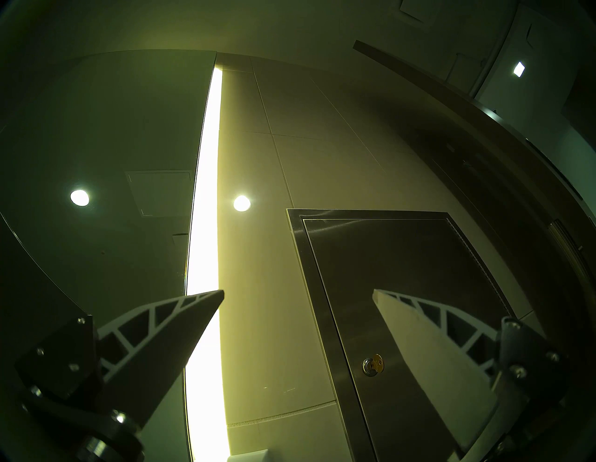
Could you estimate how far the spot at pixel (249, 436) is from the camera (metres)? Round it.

0.20 metres

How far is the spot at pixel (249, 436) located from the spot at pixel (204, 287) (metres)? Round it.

0.18 metres

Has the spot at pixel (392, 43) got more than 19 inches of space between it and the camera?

yep

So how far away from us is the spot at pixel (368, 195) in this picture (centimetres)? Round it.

52 centimetres

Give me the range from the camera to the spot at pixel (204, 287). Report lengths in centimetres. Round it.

29 centimetres

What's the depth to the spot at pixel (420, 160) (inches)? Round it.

29 inches

